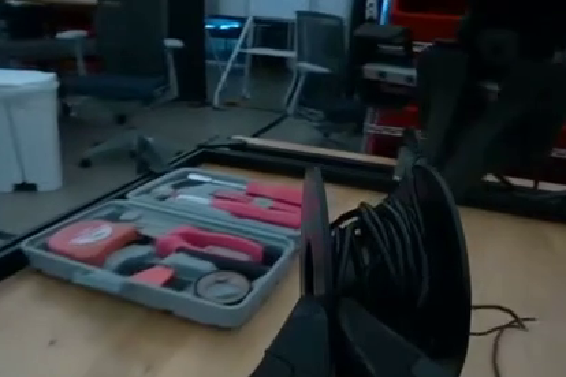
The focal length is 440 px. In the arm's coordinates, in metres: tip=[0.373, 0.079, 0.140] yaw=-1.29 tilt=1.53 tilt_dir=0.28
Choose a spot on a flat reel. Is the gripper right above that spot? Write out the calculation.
Flat reel: at (408, 258)
Spot straight below the gripper: (333, 318)
Gap right in the image: about 0.022 m
Gap up in the image: about 0.021 m
Image right, in the arm's axes = (cos(yaw), sin(yaw)) = (cos(-1.29), sin(-1.29)) = (0.277, -0.961)
Image up, in the arm's axes = (-sin(yaw), cos(yaw)) = (0.961, 0.277)
Move = gap right * image right + gap up * image up = 0.022 * (0.277, -0.961) + 0.021 * (0.961, 0.277) = (0.026, -0.015) m
Goal = tip + move = (0.373, 0.079) + (0.026, -0.015) = (0.399, 0.064) m
Length of the move = sqrt(0.026^2 + (-0.015)^2) = 0.030 m
Lined up (within 0.02 m)? 0.030 >= 0.02, so no
